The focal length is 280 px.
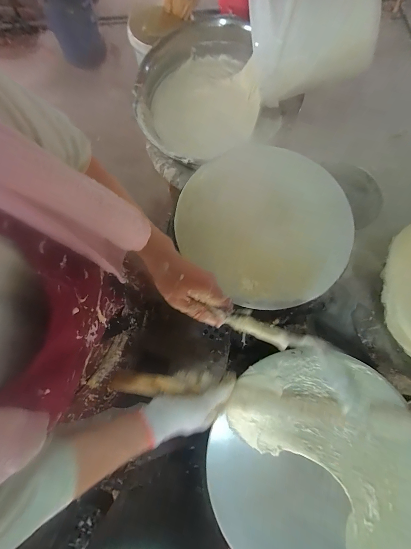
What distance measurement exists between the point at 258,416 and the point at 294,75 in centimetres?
89.2

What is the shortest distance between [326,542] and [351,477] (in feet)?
0.346

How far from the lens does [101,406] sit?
2.097ft

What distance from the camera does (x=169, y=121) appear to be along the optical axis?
94.9 cm

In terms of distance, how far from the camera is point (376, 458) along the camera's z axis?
1.619 ft

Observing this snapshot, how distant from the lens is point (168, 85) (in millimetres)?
945

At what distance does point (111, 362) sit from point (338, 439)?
446mm

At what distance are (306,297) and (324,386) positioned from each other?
17.4 centimetres

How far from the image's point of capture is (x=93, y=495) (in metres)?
0.885

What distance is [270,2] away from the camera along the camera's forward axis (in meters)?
0.675

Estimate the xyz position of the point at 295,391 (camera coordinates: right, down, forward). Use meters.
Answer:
(0.171, 0.222, 0.525)

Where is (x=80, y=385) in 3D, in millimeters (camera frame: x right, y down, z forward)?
(-200, 177, 442)

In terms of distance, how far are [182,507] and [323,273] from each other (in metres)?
0.692

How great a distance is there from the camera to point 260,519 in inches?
18.13

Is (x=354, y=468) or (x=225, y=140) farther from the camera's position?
(x=225, y=140)

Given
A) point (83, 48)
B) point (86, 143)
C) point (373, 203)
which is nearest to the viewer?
point (86, 143)

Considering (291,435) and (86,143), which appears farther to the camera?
(291,435)

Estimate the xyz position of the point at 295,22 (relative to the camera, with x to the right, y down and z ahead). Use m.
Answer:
(0.220, -0.615, 0.678)

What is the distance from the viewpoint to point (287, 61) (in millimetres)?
769

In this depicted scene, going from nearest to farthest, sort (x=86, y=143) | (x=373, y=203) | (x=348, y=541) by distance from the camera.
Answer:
(x=86, y=143)
(x=348, y=541)
(x=373, y=203)

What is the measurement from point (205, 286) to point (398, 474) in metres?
0.500

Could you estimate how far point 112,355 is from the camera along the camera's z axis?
1.740 ft

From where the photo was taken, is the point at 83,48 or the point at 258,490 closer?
the point at 258,490
